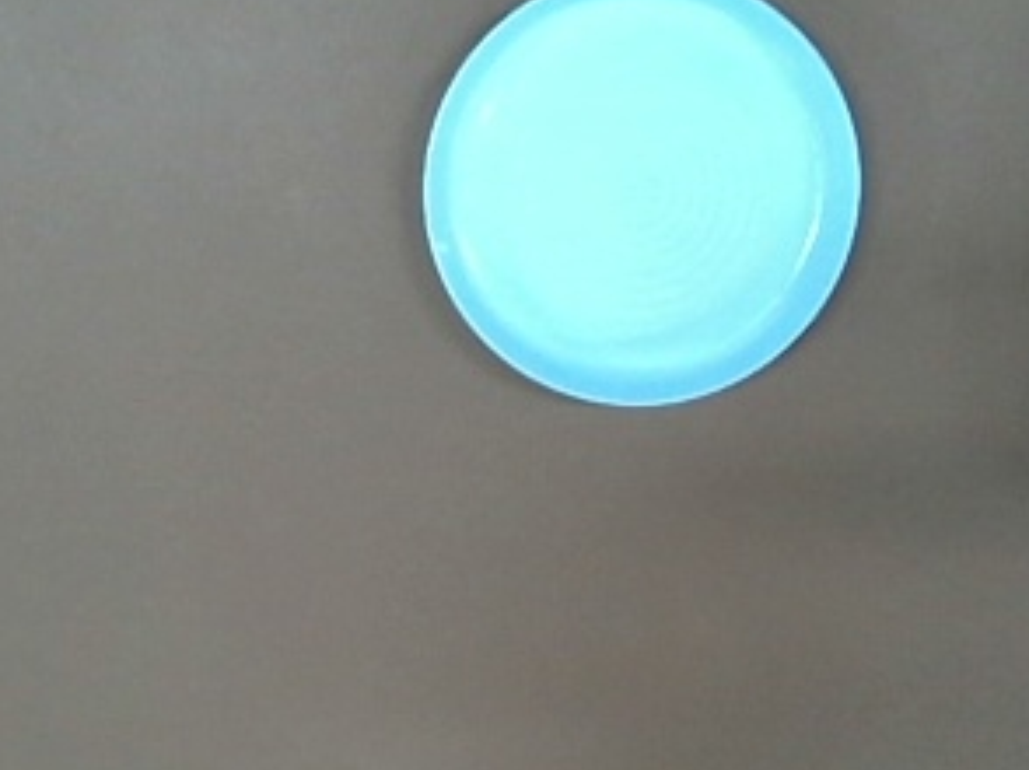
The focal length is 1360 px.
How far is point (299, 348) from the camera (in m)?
0.619
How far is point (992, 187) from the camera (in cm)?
58.9
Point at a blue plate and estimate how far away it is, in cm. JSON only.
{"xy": [645, 141], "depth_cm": 58.4}
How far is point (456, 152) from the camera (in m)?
0.585
